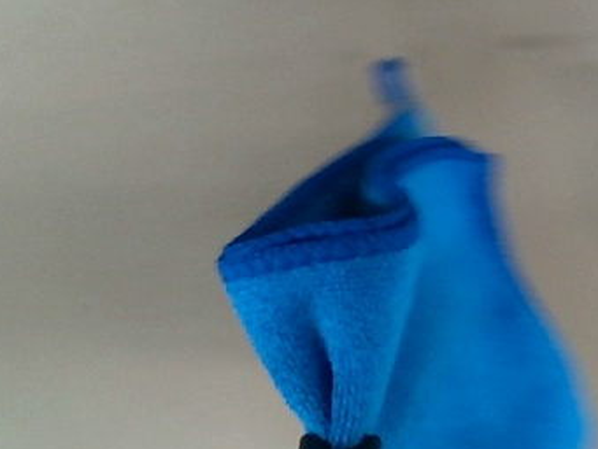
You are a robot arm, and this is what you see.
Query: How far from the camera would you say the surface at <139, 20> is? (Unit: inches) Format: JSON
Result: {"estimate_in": 15.0}
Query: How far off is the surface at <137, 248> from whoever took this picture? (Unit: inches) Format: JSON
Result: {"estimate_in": 18.0}
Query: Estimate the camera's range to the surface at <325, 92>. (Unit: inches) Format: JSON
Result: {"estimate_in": 14.1}
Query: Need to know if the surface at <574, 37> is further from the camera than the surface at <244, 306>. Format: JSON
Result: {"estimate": true}
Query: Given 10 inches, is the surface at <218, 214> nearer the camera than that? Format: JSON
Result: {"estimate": false}
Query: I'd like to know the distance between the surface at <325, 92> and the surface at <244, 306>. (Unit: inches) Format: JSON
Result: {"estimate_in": 9.1}
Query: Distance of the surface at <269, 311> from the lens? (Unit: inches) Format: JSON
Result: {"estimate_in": 5.7}
